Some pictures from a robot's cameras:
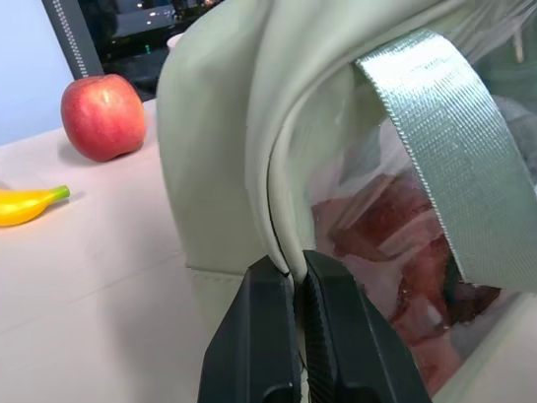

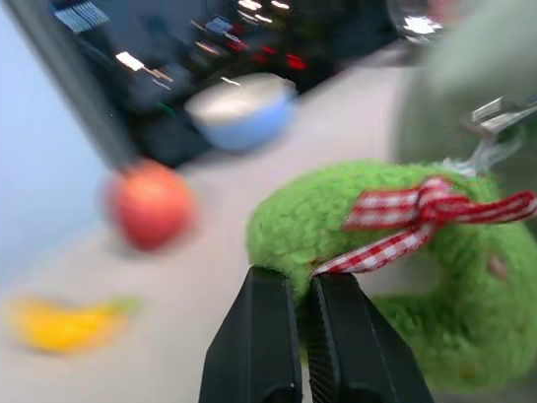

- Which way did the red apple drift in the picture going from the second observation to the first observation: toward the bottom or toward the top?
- toward the top
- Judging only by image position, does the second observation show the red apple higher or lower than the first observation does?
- lower
